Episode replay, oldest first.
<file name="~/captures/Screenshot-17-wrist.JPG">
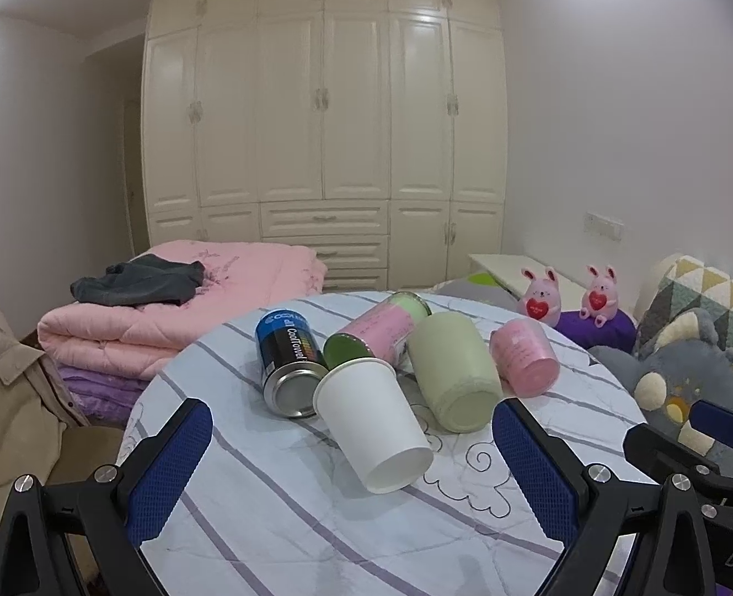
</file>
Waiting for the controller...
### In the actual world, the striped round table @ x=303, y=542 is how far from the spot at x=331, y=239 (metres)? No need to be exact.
2.0

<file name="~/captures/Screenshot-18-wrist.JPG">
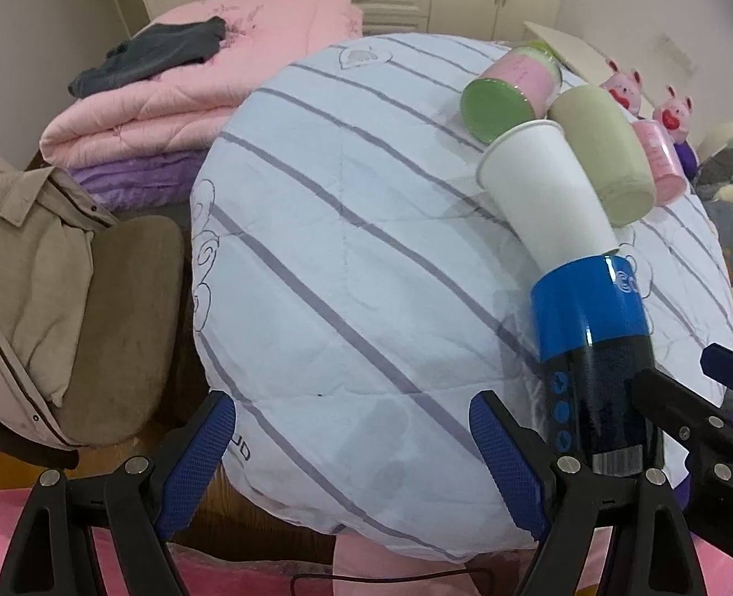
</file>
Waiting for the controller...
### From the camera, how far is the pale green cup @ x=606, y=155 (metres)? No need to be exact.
0.2

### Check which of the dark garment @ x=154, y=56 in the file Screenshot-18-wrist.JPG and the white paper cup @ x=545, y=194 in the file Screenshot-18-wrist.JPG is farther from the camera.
dark garment

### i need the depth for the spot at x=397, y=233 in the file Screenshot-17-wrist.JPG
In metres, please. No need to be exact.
2.1

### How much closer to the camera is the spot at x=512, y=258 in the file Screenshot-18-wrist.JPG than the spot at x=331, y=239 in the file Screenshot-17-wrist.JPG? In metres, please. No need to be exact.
1.9

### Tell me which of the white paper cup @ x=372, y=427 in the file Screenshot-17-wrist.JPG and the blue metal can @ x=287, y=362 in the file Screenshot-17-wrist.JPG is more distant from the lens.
blue metal can

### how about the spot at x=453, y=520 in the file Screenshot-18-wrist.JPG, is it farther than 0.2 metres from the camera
no

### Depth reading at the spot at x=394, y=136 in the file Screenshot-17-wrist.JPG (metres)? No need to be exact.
1.9

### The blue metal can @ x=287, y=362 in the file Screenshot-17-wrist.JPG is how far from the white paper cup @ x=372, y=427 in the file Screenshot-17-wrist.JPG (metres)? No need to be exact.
0.1

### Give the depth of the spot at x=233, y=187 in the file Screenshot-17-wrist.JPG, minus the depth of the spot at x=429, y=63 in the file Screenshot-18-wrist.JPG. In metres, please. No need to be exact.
1.6

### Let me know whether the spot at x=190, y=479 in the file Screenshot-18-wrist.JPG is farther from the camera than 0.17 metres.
no

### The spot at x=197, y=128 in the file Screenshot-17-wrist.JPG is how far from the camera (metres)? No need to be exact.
1.7

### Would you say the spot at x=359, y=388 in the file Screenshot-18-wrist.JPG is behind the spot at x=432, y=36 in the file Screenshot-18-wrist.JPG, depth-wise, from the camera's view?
no

